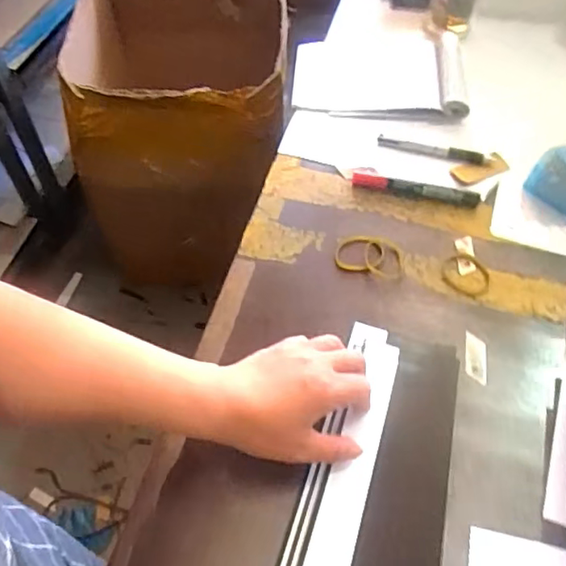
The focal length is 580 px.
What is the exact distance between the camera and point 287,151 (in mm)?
691

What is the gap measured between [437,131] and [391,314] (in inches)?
10.48

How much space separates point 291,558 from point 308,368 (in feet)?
0.48

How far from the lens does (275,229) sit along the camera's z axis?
61.4cm

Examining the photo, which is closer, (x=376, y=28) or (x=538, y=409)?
(x=538, y=409)

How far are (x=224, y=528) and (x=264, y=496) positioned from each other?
0.129ft

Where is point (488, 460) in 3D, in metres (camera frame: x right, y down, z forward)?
(0.169, 0.146, 0.477)

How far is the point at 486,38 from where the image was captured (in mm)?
839

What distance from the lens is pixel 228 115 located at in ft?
3.93

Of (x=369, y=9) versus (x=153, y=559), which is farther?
(x=369, y=9)

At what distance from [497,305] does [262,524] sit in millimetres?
302

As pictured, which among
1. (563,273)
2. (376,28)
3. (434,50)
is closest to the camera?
(563,273)

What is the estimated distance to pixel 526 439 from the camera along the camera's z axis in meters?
0.49

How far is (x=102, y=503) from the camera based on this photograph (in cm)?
119.9

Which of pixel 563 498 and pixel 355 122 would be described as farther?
pixel 355 122

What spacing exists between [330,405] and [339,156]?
33.8 centimetres

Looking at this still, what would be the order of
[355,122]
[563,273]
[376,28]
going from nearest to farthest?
1. [563,273]
2. [355,122]
3. [376,28]

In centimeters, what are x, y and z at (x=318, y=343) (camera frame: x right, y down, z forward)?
(2.9, 5.0, 47.5)

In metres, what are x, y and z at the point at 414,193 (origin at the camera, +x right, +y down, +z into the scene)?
(0.146, -0.100, 0.642)

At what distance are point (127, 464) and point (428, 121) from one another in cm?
99.2

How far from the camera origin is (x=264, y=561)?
44.6 cm

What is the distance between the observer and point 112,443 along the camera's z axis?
4.226 feet

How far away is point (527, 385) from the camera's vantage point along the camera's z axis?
513 millimetres
